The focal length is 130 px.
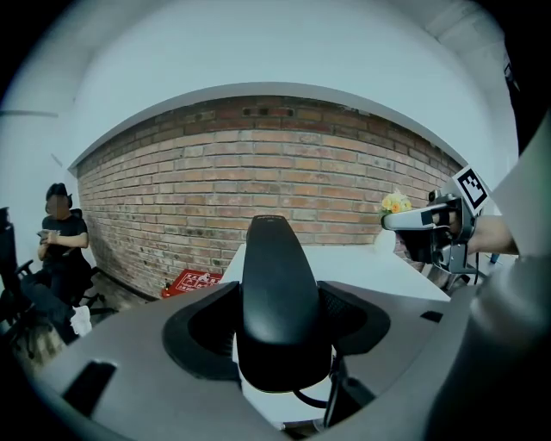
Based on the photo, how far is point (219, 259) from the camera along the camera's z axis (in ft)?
2.184

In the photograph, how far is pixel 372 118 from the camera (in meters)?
0.460

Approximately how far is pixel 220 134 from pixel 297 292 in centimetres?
66.0

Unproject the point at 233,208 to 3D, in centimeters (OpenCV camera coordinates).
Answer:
(-19.7, -5.3, 59.1)

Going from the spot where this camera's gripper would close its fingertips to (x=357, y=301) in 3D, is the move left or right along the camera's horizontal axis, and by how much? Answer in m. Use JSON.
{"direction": "right", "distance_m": 0.038}

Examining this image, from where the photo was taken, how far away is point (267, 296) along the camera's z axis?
0.261 feet

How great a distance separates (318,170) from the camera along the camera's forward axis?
21.40 inches

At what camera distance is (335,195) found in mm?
570

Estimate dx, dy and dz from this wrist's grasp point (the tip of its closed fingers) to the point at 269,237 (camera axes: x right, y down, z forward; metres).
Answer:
(-0.015, -0.037, 0.015)

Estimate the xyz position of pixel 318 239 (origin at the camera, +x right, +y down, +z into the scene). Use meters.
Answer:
(0.215, 0.094, 0.627)

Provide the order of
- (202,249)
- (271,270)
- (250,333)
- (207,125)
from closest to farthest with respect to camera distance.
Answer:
1. (250,333)
2. (271,270)
3. (207,125)
4. (202,249)

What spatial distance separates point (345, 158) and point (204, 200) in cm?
69.6

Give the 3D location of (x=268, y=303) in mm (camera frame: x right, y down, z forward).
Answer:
(-5, 54, 75)

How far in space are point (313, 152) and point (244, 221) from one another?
0.449 m

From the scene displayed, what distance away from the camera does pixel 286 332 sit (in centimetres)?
6.2

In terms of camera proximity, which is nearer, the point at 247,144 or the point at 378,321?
the point at 378,321

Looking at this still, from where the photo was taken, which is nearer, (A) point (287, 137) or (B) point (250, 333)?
(B) point (250, 333)

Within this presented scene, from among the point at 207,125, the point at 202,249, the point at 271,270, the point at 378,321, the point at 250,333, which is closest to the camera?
the point at 378,321

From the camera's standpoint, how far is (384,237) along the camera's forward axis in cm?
50.3

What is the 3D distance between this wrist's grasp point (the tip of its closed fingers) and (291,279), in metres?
0.021

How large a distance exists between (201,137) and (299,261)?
688 millimetres

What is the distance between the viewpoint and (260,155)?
0.529 meters

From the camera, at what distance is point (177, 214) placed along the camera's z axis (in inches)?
23.56

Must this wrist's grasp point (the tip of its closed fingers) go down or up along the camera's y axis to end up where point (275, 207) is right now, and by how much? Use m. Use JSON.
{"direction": "up", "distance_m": 0.113}

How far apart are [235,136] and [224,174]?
0.584 feet

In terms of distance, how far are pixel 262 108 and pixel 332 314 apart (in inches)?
27.16

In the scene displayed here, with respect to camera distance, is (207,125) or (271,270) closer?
(271,270)
